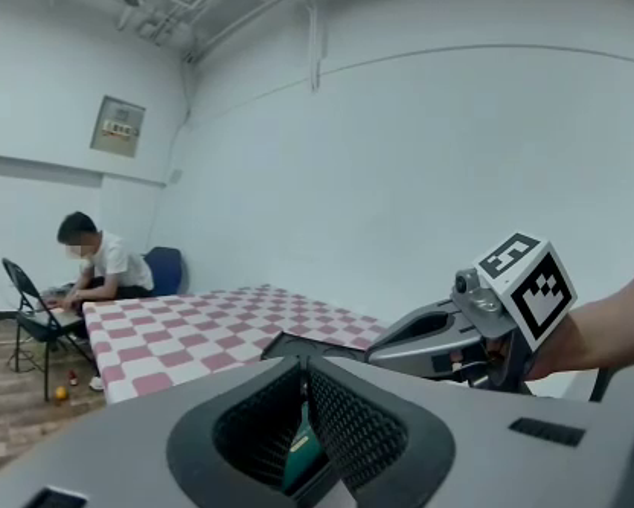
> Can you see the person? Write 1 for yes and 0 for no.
1
